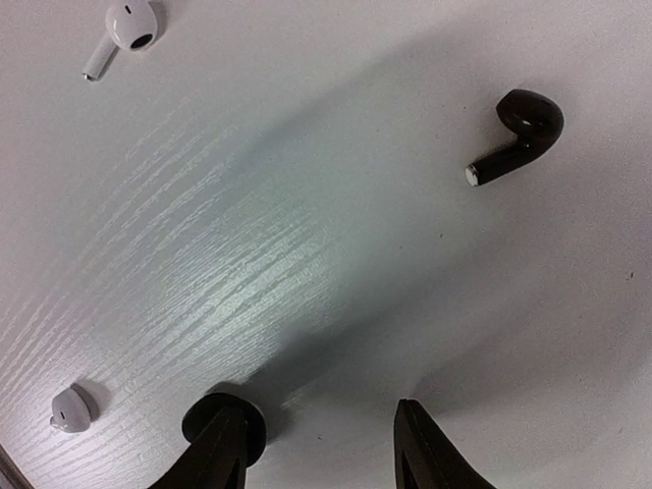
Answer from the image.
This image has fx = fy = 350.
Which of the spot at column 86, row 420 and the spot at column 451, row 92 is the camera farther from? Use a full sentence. Of the spot at column 86, row 420 and the spot at column 451, row 92, the camera is farther from the spot at column 86, row 420.
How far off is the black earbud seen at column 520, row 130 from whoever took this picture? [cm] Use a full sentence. The black earbud seen at column 520, row 130 appears at a camera distance of 7.5 centimeters.
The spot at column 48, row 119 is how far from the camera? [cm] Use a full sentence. From the look of it, the spot at column 48, row 119 is 9.3 centimeters from the camera.
